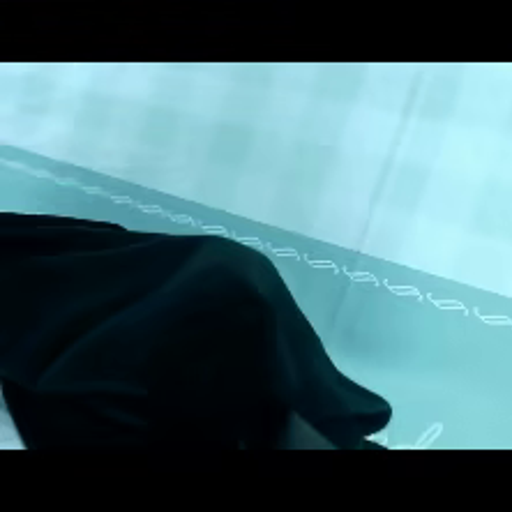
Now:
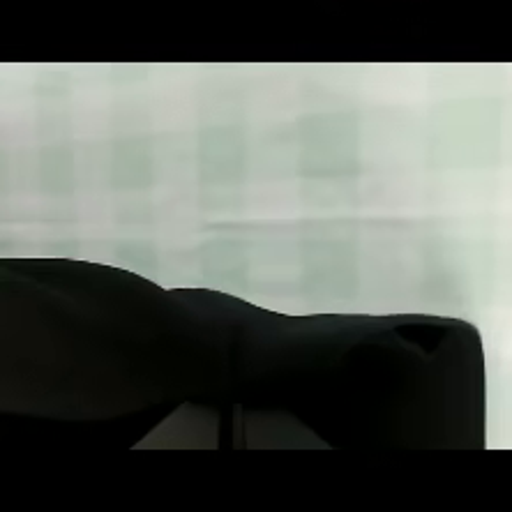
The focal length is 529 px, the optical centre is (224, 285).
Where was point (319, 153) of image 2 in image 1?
out of view
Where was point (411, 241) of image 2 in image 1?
out of view
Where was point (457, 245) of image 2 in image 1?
out of view
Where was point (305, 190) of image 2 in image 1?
out of view
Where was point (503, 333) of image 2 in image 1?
out of view
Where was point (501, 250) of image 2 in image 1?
out of view
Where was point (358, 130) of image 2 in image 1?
out of view
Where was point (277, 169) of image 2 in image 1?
out of view
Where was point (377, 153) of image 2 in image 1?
out of view
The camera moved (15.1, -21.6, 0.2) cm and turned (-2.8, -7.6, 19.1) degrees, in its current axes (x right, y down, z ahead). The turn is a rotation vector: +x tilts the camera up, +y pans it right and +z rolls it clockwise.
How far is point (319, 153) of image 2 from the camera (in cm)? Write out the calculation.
In image 1: out of view, so can't triangulate
Estimated depth ~ 34.6 cm
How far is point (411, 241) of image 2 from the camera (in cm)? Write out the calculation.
In image 1: out of view, so can't triangulate
Estimated depth ~ 32.6 cm
